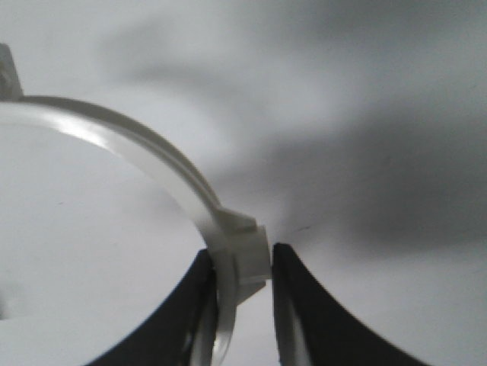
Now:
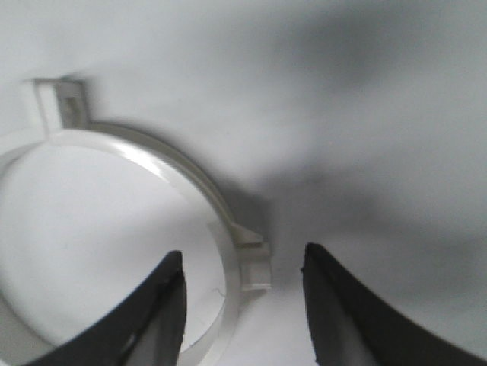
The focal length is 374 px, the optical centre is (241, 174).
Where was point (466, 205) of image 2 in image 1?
[217, 167]
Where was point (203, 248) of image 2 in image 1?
[25, 197]
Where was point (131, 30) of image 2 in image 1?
out of view
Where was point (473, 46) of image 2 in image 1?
[200, 36]
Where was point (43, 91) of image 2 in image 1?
out of view
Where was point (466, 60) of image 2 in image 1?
[196, 48]
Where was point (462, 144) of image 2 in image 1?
[205, 118]
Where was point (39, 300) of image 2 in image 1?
out of view
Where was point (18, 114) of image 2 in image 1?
out of view
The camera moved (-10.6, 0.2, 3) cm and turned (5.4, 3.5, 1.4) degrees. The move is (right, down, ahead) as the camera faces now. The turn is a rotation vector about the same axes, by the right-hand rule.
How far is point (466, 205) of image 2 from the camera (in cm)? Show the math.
In image 1: (217, 167)
Lens distortion: small
Corrected for the turn = (217, 167) rotated by (-5.4, -3.5, -1.4) degrees = (194, 203)
Shift in x = 194 - 466 = -272 px
Pixels from centre = 194 - 241 = -47 px
Depth = (focal length * move right - pixels from centre * move ahead) / shift = (374 * (-10.6) - (-47) * 3) / (-272) = (-3964.4 - (-141)) / (-272) = -3823.4 / (-272) = 14.1 cm
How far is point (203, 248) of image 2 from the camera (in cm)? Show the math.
In image 1: (25, 197)
Lens distortion: small
Corrected for the turn = (25, 197) rotated by (-5.4, -3.5, -1.4) degrees = (-8, 240)
Shift in x = -8 - 203 = -211 px
Pixels from centre = -8 - 241 = -249 px
Depth = (focal length * move right - pixels from centre * move ahead) / shift = (374 * (-10.6) - (-249) * 3) / (-211) = (-3964.4 - (-747)) / (-211) = -3217.4 / (-211) = 15.2 cm
